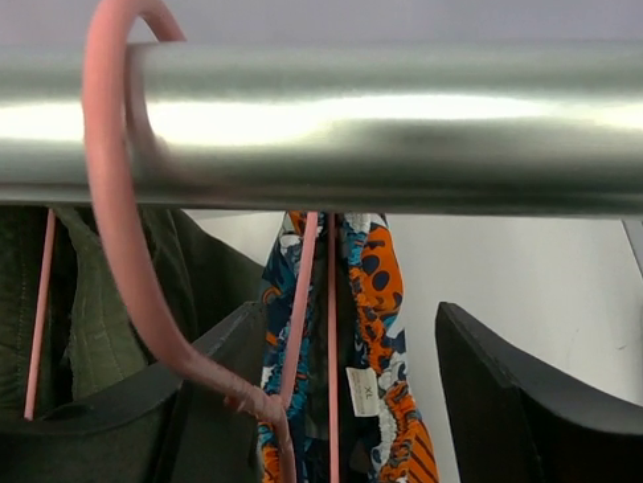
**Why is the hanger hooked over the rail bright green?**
It isn't green; the hanger hooked over the rail is pink.

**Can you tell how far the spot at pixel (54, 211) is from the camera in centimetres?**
Approximately 26.8 centimeters

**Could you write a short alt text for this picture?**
A pink hanger hooks over a shiny rail, with a colourful patterned garment and a dark green one hanging behind the black gripper fingers.

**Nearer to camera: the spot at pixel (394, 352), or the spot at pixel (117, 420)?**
The spot at pixel (117, 420)

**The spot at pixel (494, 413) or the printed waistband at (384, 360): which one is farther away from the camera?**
The printed waistband at (384, 360)

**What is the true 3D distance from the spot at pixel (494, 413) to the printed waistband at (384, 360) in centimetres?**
Approximately 16.6 centimeters

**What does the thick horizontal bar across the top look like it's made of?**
Shiny metal

